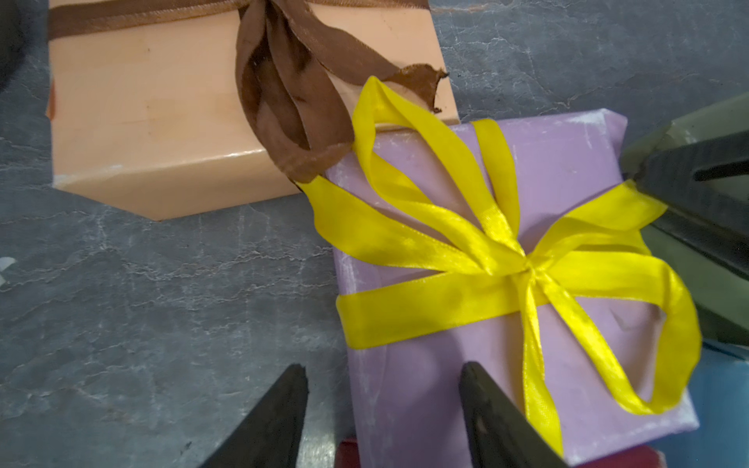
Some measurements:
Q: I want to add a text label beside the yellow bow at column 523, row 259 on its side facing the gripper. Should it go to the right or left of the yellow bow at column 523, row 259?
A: Left.
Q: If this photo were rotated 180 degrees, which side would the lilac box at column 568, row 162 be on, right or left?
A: Left.
